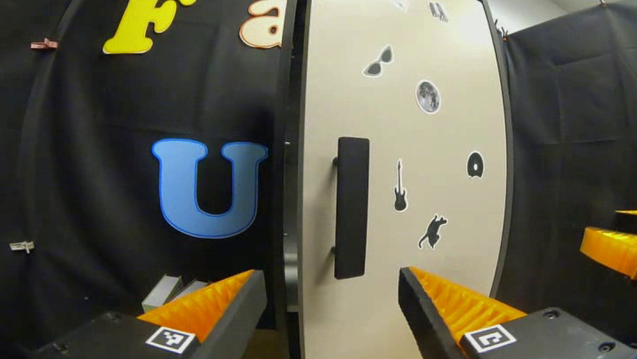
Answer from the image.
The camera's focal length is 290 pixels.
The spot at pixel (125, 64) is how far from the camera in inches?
25.1
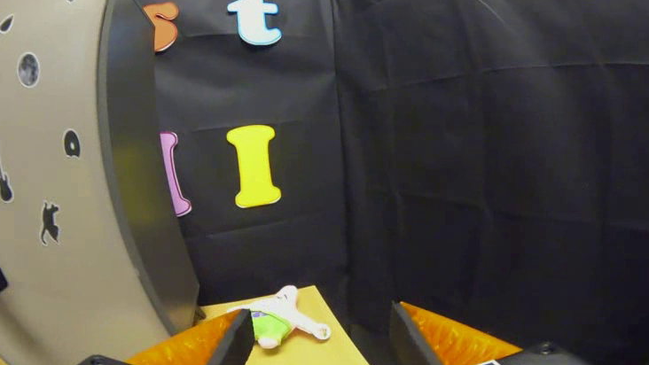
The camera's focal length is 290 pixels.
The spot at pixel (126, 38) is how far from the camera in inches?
14.7
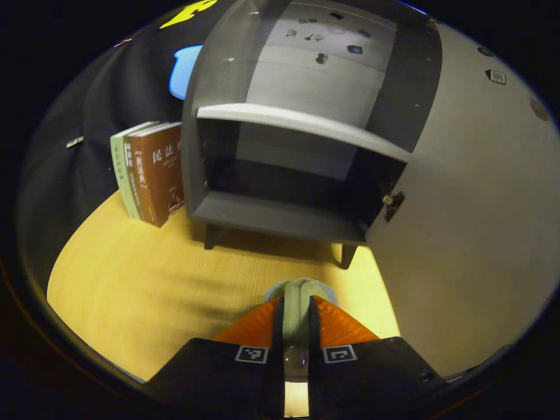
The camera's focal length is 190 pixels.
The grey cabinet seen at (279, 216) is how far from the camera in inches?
13.8
